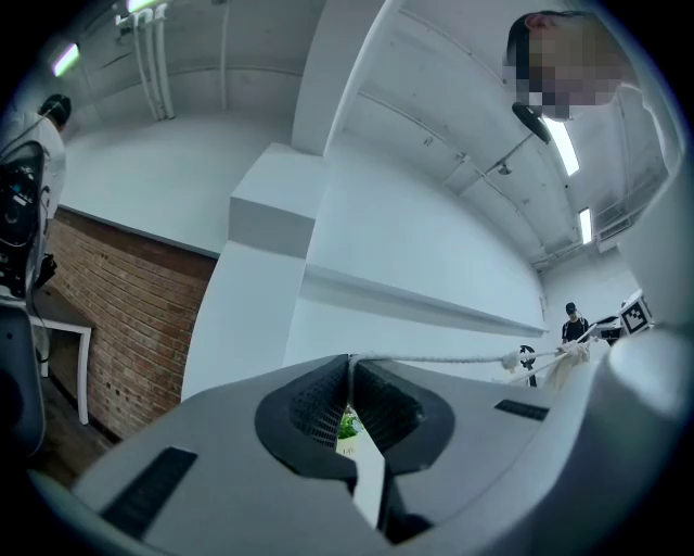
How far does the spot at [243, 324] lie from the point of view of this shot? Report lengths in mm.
About 618 mm.

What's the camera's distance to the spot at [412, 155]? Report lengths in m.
About 1.583 m.

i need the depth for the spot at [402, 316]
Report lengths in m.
About 1.133 m.

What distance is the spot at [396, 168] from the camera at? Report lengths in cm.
About 150.3 cm.

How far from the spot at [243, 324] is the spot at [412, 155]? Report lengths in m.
About 2.223 m.

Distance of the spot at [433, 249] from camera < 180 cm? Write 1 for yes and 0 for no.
1

